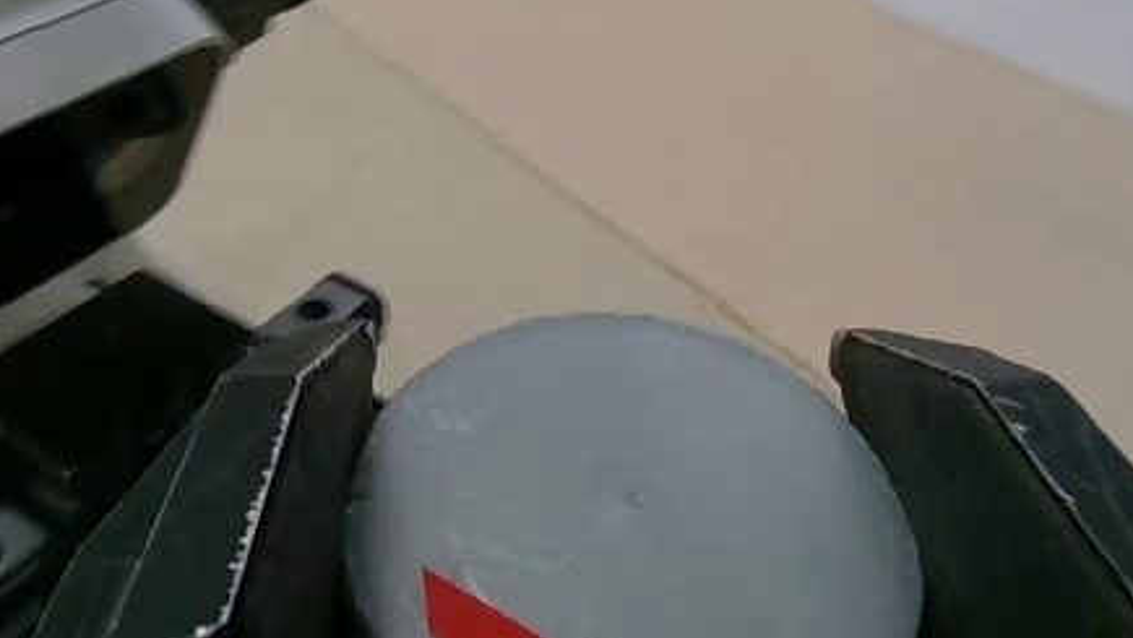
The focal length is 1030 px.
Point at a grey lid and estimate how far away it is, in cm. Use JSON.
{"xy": [629, 483], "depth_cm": 8.4}
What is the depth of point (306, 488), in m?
0.074
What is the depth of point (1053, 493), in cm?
6.7
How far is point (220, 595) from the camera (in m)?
0.060
